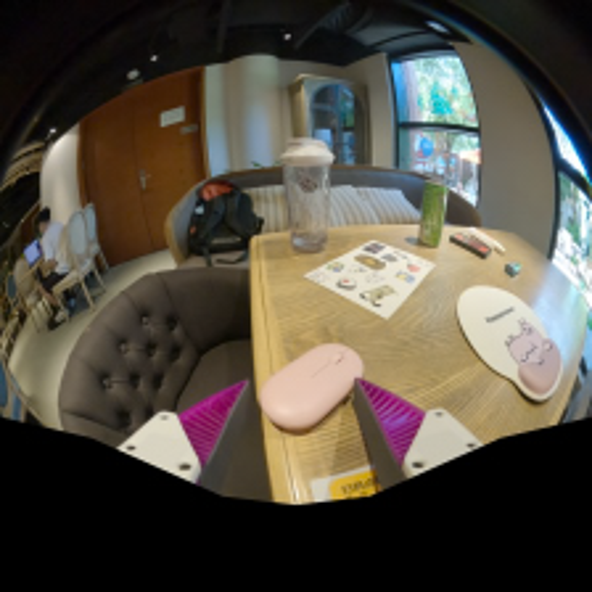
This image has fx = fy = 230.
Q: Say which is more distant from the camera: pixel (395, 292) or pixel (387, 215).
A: Pixel (387, 215).
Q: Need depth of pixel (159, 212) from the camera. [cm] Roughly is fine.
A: About 242 cm.
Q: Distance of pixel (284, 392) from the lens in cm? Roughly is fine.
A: About 19 cm.
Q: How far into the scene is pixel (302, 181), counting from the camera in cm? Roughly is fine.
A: About 35 cm.
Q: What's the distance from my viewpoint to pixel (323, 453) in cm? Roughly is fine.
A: About 15 cm.
